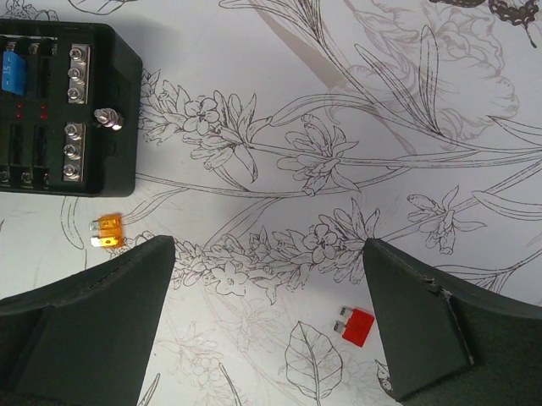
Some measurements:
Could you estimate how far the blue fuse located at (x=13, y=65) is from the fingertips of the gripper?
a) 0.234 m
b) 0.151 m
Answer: b) 0.151 m
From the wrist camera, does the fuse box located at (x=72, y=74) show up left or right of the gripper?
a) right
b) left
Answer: b) left
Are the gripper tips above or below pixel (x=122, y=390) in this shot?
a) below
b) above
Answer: b) above
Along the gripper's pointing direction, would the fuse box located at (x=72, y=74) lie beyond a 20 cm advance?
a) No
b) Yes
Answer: a) No
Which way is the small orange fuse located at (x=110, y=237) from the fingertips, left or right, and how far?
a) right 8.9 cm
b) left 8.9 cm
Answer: b) left 8.9 cm
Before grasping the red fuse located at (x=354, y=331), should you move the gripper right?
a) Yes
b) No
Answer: a) Yes
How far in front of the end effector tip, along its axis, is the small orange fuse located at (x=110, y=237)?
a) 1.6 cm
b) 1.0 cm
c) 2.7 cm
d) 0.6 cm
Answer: c) 2.7 cm
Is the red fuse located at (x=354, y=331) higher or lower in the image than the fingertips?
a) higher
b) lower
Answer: b) lower
